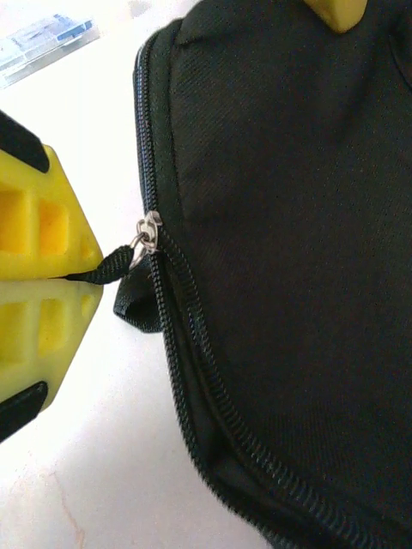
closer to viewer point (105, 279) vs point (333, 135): Point (105, 279).
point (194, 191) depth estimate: 0.132 metres.
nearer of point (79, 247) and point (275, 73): Point (79, 247).
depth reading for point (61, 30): 0.330 metres.
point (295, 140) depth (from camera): 0.155 metres.
